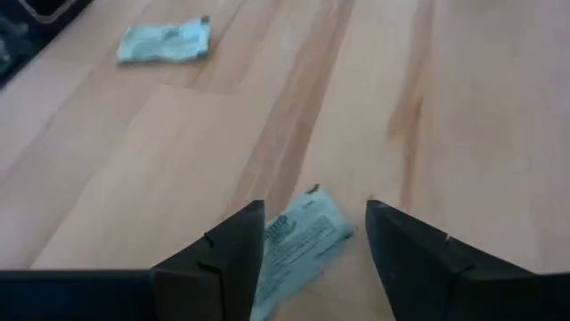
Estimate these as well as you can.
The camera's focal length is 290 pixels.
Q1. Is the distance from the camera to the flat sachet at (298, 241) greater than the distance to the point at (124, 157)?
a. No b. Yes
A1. a

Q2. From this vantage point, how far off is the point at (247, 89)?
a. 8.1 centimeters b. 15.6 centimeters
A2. b

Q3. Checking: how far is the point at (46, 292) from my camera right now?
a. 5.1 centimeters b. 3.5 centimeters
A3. b

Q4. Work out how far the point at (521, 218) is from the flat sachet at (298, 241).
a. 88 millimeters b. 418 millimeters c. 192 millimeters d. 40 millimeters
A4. a

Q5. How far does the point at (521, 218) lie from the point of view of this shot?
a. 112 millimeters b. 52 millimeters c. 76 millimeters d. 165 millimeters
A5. a

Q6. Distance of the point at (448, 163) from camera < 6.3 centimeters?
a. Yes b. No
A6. b

